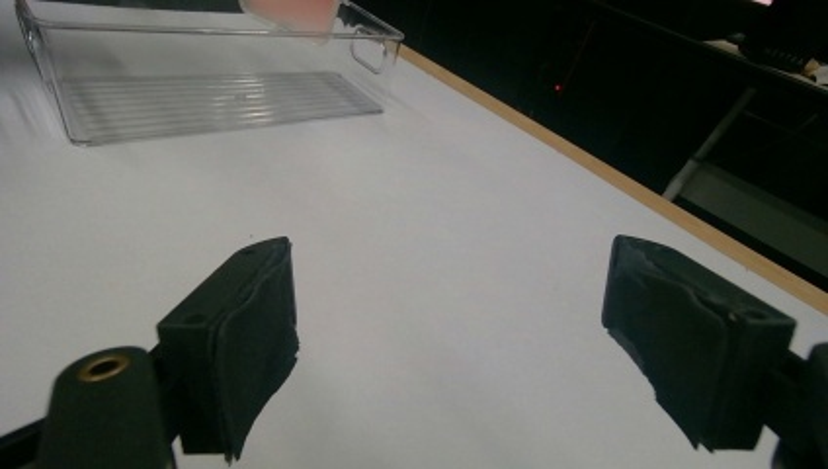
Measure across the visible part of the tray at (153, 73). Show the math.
Physical size ~ 26.1 cm
Edges: (39, 72), (389, 74)
Size in pixels = sqrt((389 - 39)**2 + (74 - 72)**2) = 350 px
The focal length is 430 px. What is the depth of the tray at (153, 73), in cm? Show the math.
Distance = focal length * physical size / size in pixels = 430 * 26.1 / 350 = 32.1 cm
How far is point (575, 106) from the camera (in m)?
1.70
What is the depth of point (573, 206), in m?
0.36
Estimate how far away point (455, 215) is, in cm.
30.7
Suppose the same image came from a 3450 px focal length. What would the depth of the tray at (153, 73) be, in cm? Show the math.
Distance = focal length * physical size / size in pixels = 3450 * 26.1 / 350 = 257.3 cm
